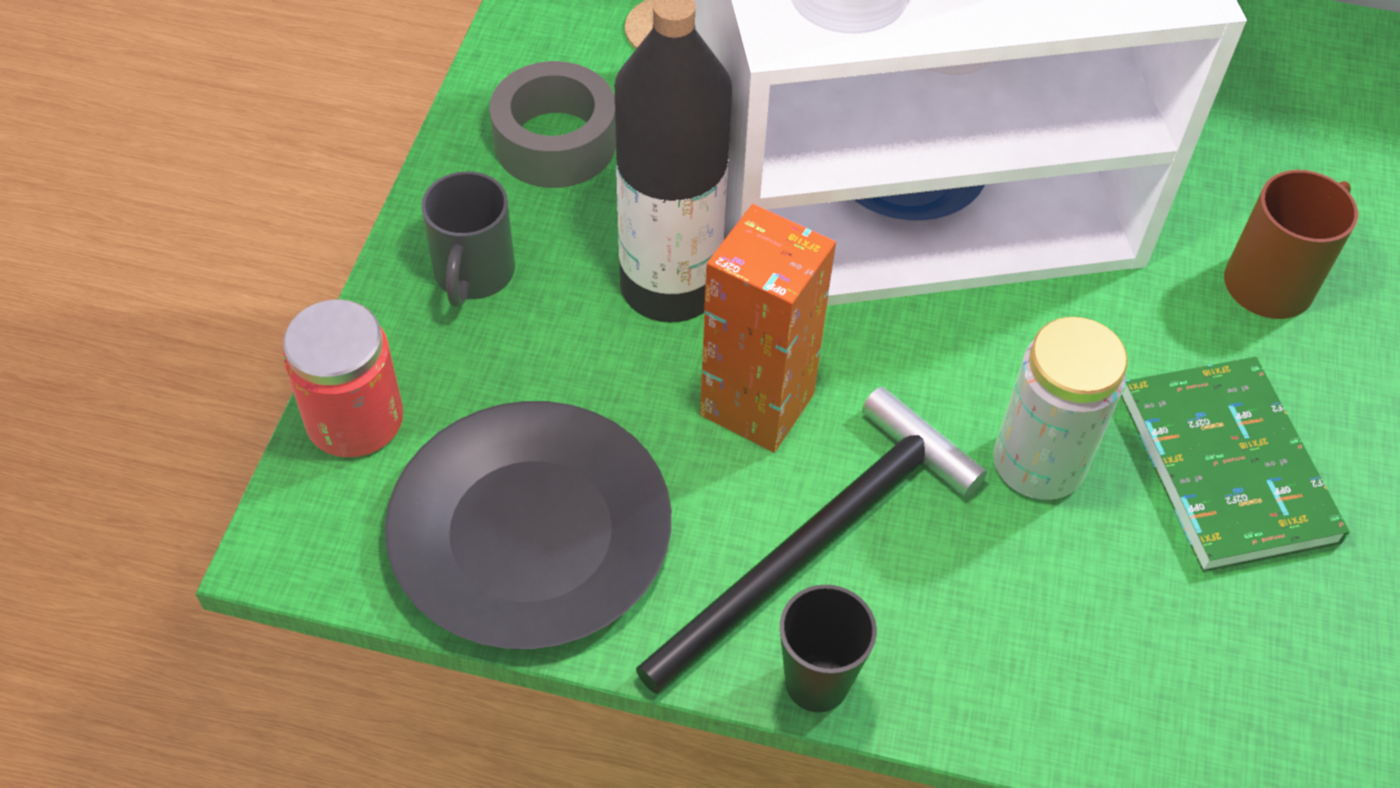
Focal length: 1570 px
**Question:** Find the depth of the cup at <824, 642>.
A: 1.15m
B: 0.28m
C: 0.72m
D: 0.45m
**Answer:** A: 1.15m

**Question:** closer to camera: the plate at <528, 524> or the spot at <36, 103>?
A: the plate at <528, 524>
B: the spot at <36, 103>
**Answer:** A: the plate at <528, 524>

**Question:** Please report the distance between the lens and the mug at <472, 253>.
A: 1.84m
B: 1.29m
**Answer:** B: 1.29m

